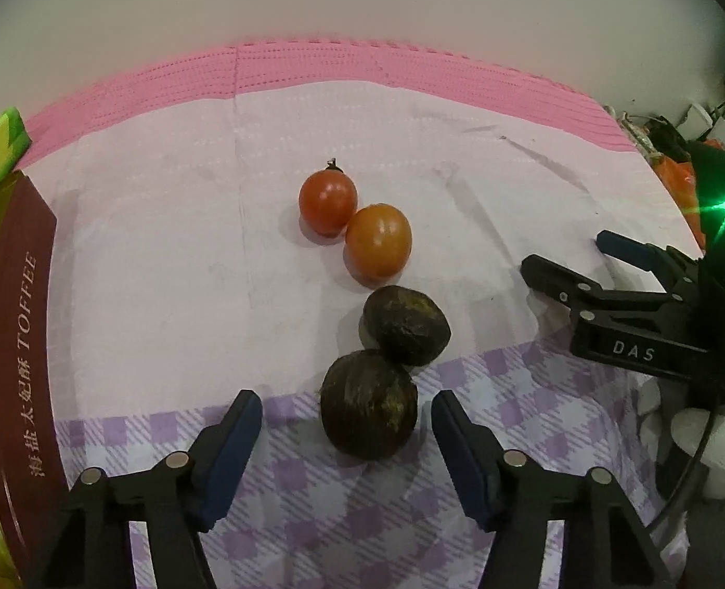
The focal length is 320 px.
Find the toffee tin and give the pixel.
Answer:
[20,334]

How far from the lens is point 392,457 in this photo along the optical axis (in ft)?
0.386

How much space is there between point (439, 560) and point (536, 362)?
4.25 inches

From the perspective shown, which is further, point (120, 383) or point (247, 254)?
point (247, 254)

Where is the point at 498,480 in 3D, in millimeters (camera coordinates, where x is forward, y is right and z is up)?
(66, 35, -46)

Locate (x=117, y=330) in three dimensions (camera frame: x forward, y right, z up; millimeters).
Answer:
(120, -116, -16)

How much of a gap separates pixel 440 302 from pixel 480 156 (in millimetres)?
137

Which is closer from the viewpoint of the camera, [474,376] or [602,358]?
[602,358]

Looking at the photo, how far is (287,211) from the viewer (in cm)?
16.7

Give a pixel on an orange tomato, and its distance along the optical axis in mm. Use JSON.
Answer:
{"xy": [379, 241], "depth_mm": 135}

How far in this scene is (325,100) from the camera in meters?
0.225

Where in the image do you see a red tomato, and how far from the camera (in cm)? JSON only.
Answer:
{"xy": [327, 203], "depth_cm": 14.3}

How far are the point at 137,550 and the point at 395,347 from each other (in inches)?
5.63

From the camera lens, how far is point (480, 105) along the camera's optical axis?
28.1cm

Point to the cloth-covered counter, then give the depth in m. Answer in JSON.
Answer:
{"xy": [168, 250], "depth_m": 0.144}

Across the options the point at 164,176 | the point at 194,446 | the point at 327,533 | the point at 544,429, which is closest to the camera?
the point at 194,446

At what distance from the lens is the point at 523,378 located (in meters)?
0.143

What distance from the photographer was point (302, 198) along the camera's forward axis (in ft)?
0.484

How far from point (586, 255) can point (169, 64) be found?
0.454 m

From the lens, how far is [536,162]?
23.4 centimetres

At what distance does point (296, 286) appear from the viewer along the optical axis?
0.147 meters
